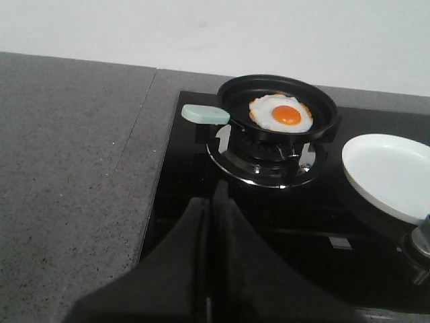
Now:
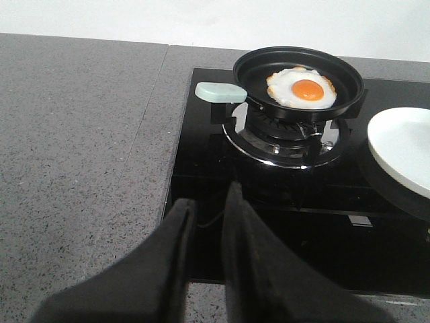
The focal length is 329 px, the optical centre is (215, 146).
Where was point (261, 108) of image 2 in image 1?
[243, 130]
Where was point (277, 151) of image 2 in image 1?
[257, 171]
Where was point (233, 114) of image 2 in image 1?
[217, 135]
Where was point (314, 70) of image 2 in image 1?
[293, 97]
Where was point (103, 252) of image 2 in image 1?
[86, 264]
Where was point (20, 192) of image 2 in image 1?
[4, 204]
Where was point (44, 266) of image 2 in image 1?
[26, 277]
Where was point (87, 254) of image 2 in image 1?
[70, 265]
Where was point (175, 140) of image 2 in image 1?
[160, 158]
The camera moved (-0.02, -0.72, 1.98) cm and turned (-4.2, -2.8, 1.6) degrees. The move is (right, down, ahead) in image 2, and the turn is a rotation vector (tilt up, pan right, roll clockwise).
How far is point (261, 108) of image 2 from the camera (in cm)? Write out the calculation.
Match in image 1: (243, 130)
Lens distortion: small
Corrected for the turn = (243, 130) rotated by (4.2, 2.8, -1.6) degrees = (259, 105)
Disparity in y = 105 − 108 = -3 px, too small to triangulate
Depth ≈ 38.6 cm
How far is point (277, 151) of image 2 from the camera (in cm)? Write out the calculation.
Match in image 1: (257, 171)
Lens distortion: small
Corrected for the turn = (257, 171) rotated by (4.2, 2.8, -1.6) degrees = (274, 146)
Disparity in y = 146 − 151 = -5 px, too small to triangulate
Depth ≈ 42.2 cm
